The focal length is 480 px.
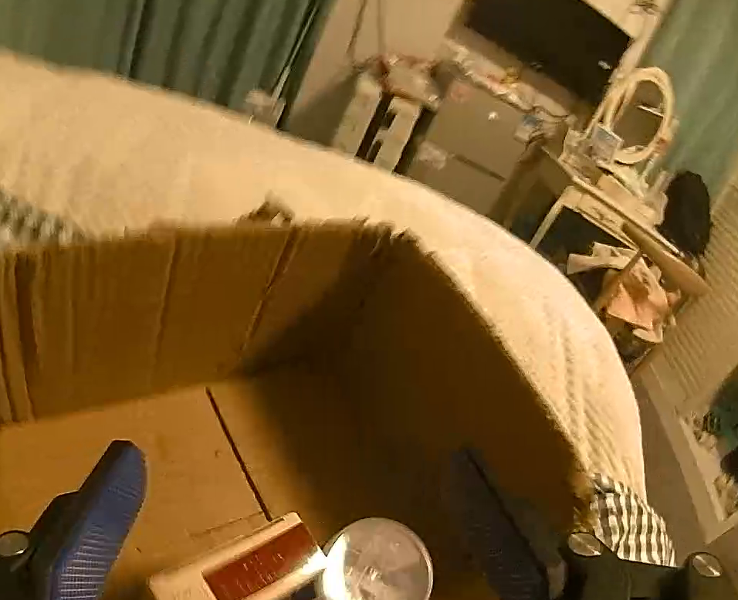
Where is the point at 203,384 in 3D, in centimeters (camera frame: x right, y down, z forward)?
(-12.0, 6.1, 32.7)

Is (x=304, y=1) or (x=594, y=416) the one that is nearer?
(x=594, y=416)

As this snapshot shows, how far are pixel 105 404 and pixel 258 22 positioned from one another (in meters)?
2.125

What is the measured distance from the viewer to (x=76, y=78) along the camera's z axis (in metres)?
0.516

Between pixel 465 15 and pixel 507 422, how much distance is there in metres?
2.094

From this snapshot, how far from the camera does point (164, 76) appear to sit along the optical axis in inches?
80.28

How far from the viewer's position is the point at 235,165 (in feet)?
1.587

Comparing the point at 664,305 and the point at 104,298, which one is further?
the point at 664,305

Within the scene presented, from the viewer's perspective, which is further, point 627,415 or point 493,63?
point 493,63

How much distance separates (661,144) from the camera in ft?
6.608

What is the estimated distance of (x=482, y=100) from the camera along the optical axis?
171.9cm

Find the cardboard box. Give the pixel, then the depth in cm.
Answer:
(130,327), 24.3 cm

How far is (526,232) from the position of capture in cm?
205.0

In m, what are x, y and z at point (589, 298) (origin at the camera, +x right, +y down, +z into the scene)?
(0.844, -0.013, 1.673)

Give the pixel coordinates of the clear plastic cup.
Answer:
(377, 574)

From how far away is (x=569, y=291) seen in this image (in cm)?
62.1

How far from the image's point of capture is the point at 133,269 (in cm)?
21.5

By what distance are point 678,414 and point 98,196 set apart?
2648mm

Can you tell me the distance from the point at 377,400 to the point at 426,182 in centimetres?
166.7
